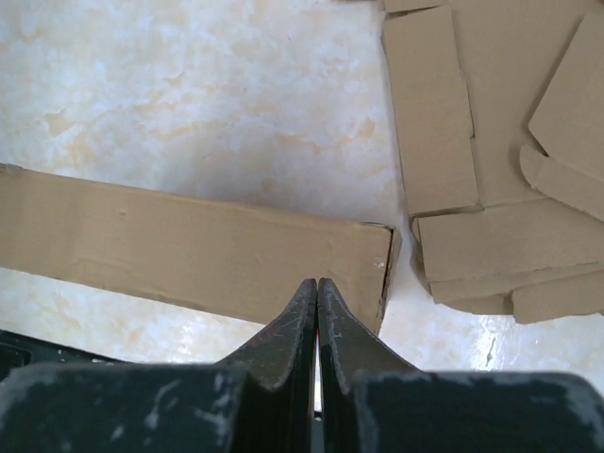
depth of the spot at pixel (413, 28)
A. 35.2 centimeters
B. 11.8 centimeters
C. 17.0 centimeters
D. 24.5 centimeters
A
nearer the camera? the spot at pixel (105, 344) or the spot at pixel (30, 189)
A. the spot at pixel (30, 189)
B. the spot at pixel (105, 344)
A
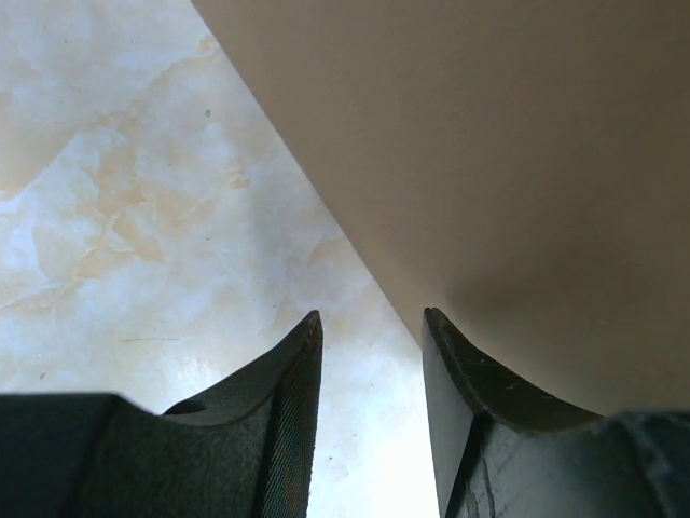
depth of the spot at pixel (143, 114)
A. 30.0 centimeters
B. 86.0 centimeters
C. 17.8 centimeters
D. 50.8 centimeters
C
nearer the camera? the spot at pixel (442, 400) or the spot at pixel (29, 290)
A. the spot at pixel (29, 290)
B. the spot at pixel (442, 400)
B
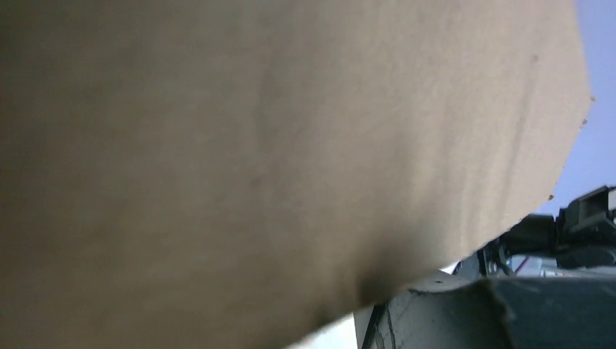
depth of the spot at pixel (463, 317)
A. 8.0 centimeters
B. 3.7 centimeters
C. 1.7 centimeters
B
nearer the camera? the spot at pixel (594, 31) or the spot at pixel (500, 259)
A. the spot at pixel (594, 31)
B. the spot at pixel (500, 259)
B
